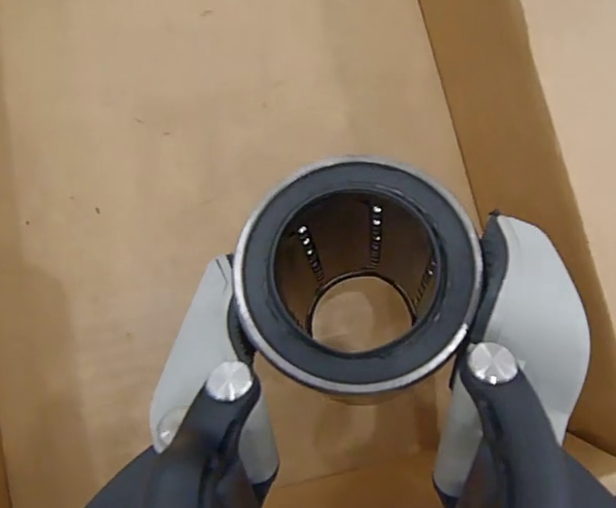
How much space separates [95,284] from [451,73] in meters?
0.17

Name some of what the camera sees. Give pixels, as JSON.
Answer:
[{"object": "short metal cylinder bearing", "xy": [395, 269]}]

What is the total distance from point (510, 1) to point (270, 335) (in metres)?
0.12

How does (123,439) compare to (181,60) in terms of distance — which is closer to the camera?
(123,439)

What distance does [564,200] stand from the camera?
0.14 m

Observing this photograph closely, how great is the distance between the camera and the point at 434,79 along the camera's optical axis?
20.8 centimetres

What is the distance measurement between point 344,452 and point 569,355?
0.12 meters

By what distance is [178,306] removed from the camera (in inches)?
7.98

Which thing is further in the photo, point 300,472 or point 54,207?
point 54,207

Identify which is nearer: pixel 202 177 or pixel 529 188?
pixel 529 188

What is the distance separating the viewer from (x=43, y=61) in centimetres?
22.3

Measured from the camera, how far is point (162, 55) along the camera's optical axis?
0.22 m

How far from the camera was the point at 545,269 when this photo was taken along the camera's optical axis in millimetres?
98

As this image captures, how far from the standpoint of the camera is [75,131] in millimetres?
217

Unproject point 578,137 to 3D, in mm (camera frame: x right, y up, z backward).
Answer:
(80, 35, -136)

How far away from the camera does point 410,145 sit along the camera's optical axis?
204 millimetres

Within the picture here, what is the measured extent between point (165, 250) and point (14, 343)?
2.65 inches

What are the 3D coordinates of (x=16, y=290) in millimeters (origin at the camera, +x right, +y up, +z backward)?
(-115, -14, -208)
